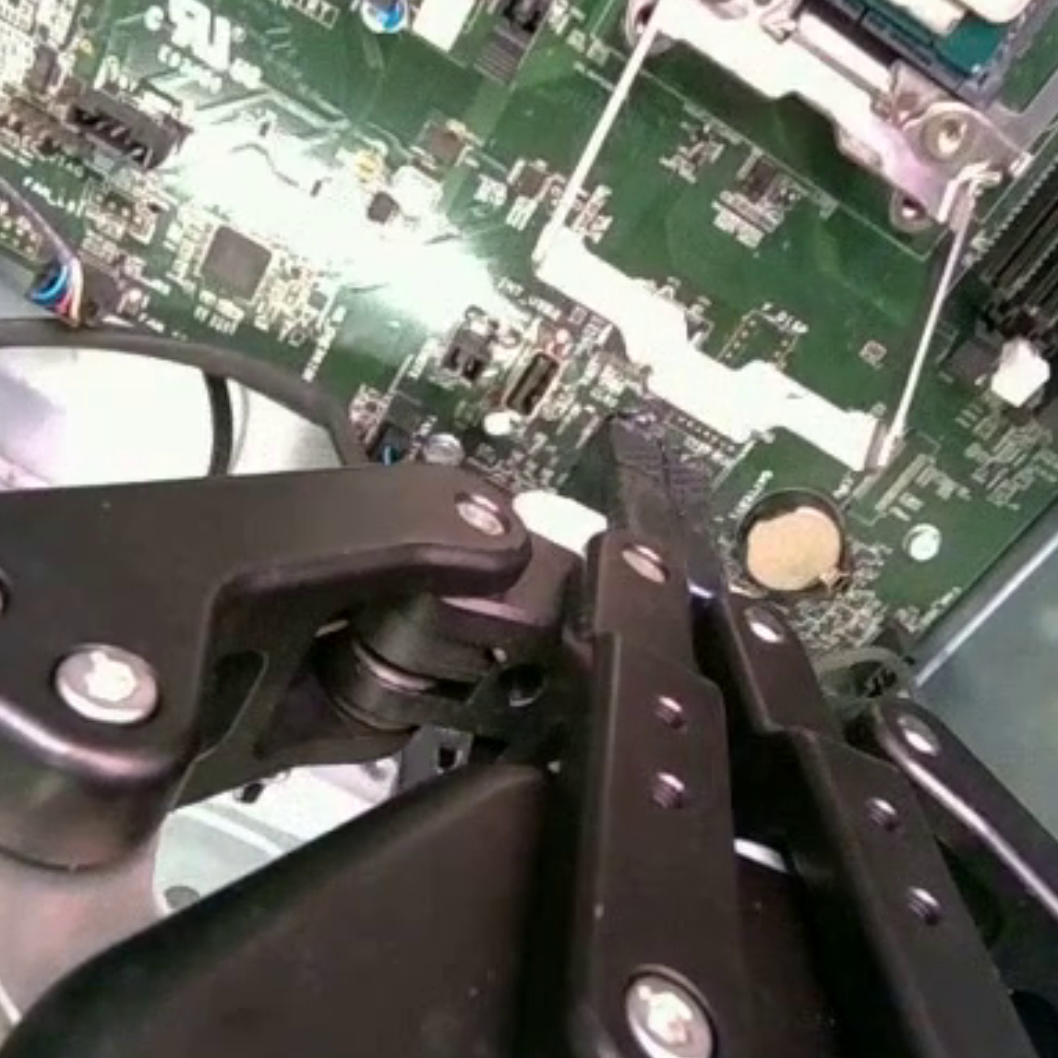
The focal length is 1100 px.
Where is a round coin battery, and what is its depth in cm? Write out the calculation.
Location: (787, 547)
Endpoints: (738, 545), (846, 545)
Span in pixels = 846 - 738 = 108 px
Actual span ≈ 2.2 cm
Distance = focal length × actual span / span in pixels = 1100 × 2.2 / 108 = 22.4 cm
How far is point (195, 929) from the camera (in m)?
0.063
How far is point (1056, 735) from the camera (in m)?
0.197
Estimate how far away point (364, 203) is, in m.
0.199
